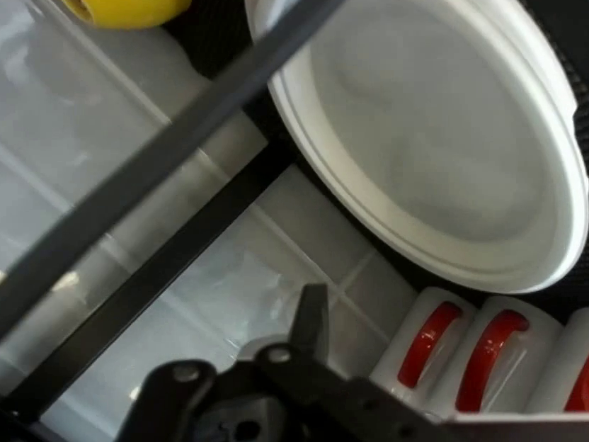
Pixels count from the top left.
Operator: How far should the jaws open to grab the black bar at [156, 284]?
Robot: I'd put it at 28 millimeters.
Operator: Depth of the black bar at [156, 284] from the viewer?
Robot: Close to 437 millimeters.
